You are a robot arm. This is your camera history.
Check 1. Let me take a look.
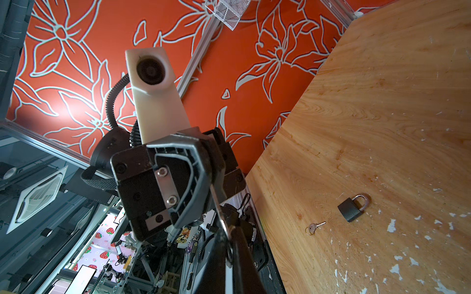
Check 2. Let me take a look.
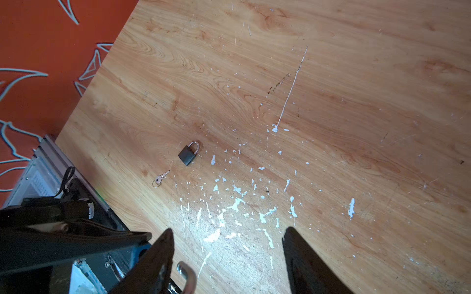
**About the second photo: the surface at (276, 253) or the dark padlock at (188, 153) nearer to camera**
the surface at (276, 253)

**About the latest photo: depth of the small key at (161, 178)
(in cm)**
38 cm

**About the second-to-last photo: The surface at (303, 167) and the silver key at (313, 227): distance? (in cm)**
16 cm

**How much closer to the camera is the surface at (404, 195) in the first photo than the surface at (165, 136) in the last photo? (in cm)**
14 cm

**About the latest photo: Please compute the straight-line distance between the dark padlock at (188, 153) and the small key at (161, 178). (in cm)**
9 cm

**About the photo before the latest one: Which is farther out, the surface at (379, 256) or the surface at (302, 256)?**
the surface at (302, 256)

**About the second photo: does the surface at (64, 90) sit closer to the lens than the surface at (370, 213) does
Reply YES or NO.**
NO

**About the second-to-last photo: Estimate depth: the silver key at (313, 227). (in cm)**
36 cm

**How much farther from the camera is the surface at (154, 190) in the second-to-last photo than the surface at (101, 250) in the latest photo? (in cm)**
3 cm

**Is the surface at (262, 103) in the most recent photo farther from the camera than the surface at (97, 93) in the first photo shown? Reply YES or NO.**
NO

